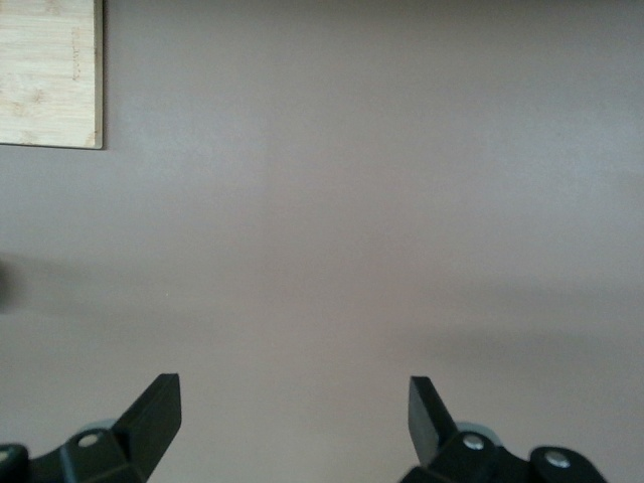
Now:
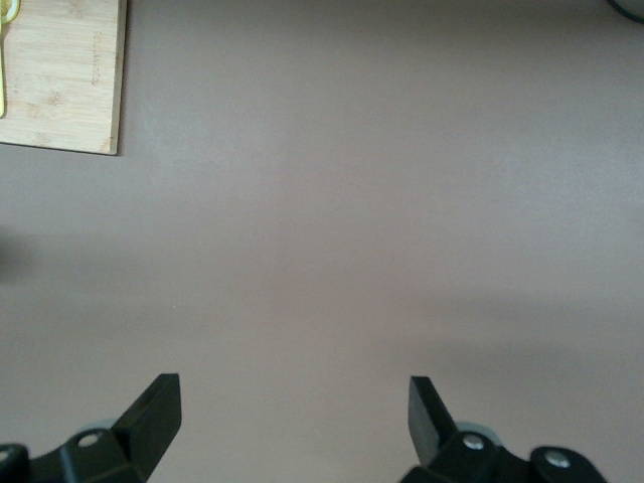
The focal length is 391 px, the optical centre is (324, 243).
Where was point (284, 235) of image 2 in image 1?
[269, 219]
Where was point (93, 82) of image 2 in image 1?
[74, 77]
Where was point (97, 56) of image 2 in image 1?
[76, 52]
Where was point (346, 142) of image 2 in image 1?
[325, 123]
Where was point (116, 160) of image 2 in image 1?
[101, 154]
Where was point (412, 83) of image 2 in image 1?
[387, 60]
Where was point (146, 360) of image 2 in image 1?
[143, 348]
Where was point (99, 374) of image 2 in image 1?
[99, 364]
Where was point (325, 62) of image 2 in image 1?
[300, 45]
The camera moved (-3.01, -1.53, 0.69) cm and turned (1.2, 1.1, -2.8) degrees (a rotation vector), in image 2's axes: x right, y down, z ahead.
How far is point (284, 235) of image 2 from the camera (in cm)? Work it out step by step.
In image 1: (269, 219)
Lens distortion: small
With the camera's turn undone = (269, 219) rotated by (-1.2, -1.1, 2.8) degrees = (262, 224)
Shift in x = 262 - 284 = -22 px
Pixels from centre = 262 - 324 = -62 px
Depth = (focal length * move right - pixels from centre * move ahead) / shift = (391 * (-3.01) - (-62) * 0.69) / (-22) = (-1176.91 - (-42.78)) / (-22) = -1134.13 / (-22) = 51.6 cm
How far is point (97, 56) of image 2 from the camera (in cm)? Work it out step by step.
In image 1: (76, 52)
Lens distortion: small
With the camera's turn undone = (76, 52) rotated by (-1.2, -1.1, 2.8) degrees = (77, 48)
Shift in x = 77 - 97 = -20 px
Pixels from centre = 77 - 324 = -247 px
Depth = (focal length * move right - pixels from centre * move ahead) / shift = (391 * (-3.01) - (-247) * 0.69) / (-20) = (-1176.91 - (-170.43)) / (-20) = -1006.48 / (-20) = 50.3 cm
